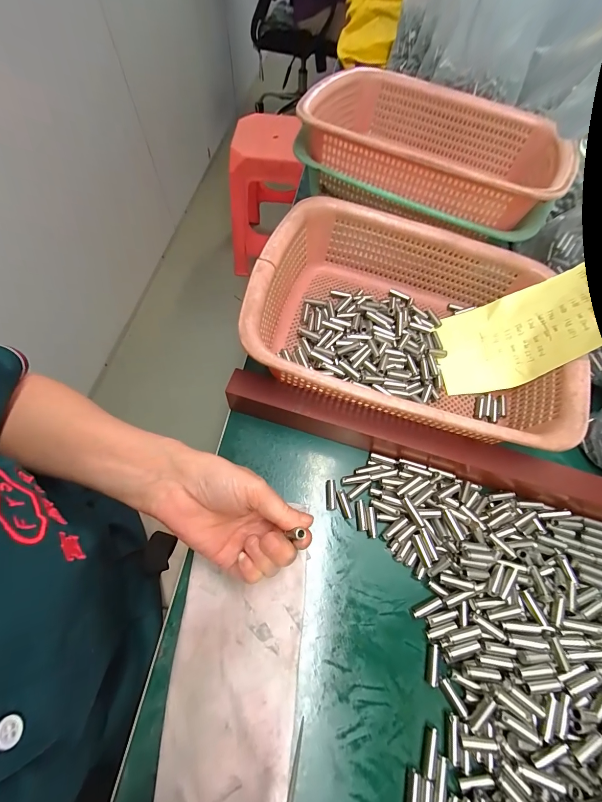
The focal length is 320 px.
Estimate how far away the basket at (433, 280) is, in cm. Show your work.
Endpoints: (250, 276), (590, 375)
Real size ≈ 35.4 cm
Size in the image = √((590 - 250)² + (375 - 276)²) = 354 px
Distance = focal length × real size / size in the image = 320 × 35.4 / 354 = 32.0 cm
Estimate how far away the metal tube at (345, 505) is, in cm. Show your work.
Endpoints: (339, 489), (350, 519)
Real size ≈ 2.8 cm
Size in the image = √((350 - 339)² + (519 - 489)²) = 32 px
Distance = focal length × real size / size in the image = 320 × 2.8 / 32 = 28.0 cm
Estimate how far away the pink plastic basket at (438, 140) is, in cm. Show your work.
Endpoints: (296, 110), (568, 191)
Real size ≈ 35.2 cm
Size in the image = √((568 - 296)² + (191 - 110)²) = 284 px
Distance = focal length × real size / size in the image = 320 × 35.2 / 284 = 39.7 cm
